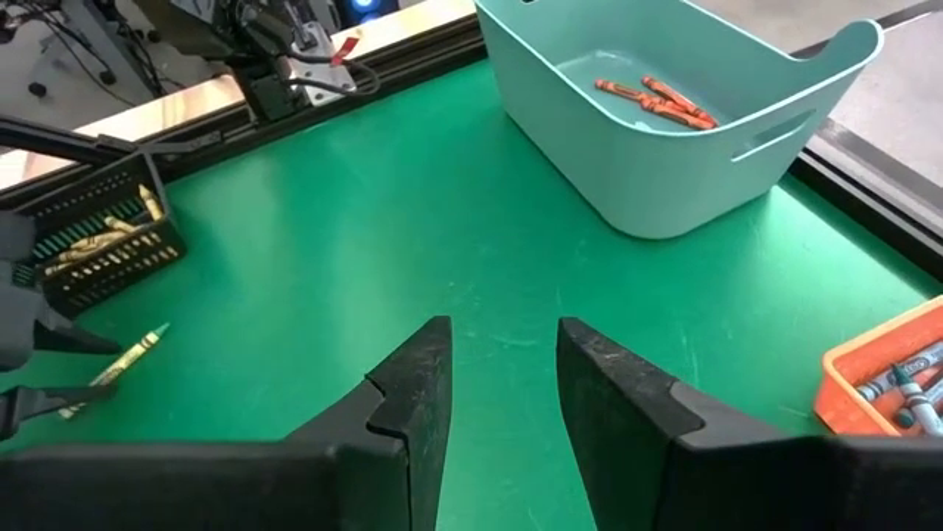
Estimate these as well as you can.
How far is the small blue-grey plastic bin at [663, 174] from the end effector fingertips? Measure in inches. 8.8in from the fingertips.
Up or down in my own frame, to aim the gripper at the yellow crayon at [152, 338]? The gripper should go down.
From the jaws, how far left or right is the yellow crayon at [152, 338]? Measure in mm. Estimate: 259mm to the left.
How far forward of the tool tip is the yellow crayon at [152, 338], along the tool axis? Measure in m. Roughly 0.234m ahead of the tips.
